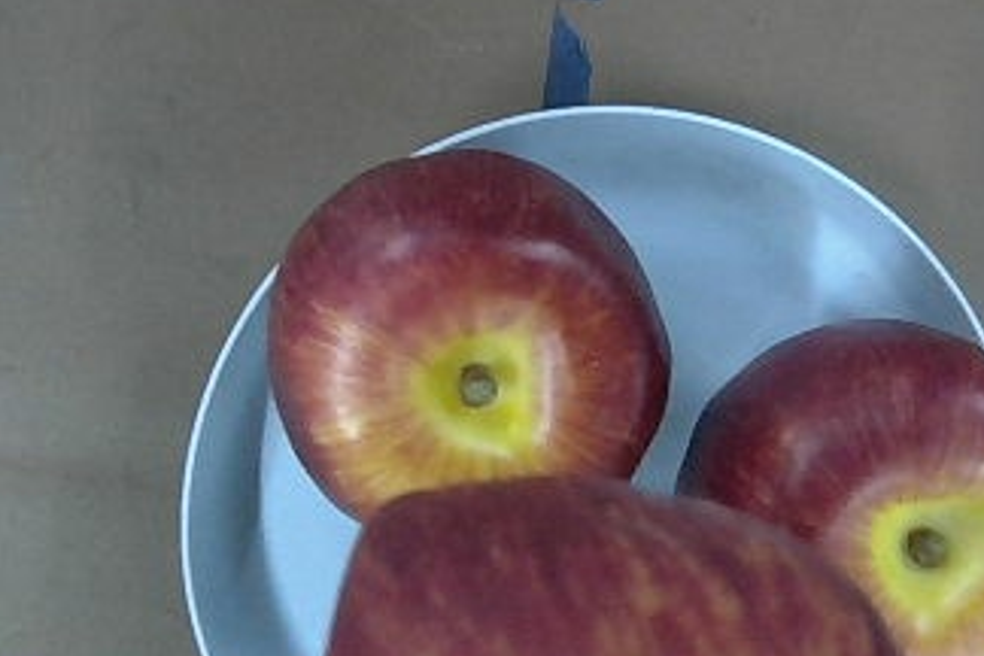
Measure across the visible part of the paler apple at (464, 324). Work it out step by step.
True span: about 7.0 cm
Edges: (269, 355), (650, 295)
Span in pixels = sqrt((650 - 269)^2 + (355 - 295)^2) = 386 px
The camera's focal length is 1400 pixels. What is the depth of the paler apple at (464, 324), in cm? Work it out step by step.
Depth = focal length * true span / span in pixels = 1400 * 7.0 / 386 = 25.4 cm
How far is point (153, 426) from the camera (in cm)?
31.7
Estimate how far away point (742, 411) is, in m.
0.272
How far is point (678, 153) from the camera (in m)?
0.298
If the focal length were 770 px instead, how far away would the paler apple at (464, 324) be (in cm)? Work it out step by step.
Depth = focal length * true span / span in pixels = 770 * 7.0 / 386 = 14.0 cm
